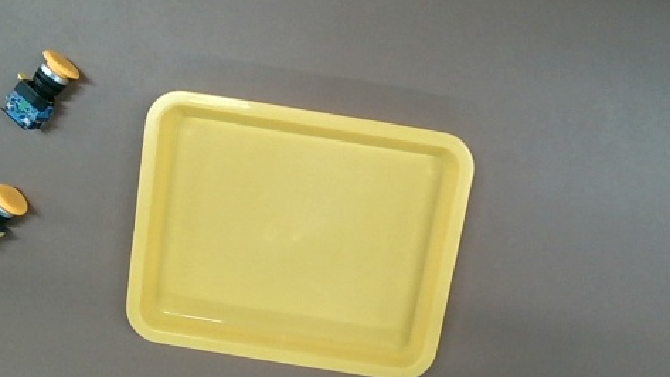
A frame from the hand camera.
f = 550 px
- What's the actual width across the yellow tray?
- 13.2 inches
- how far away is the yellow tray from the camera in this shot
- 23.4 inches
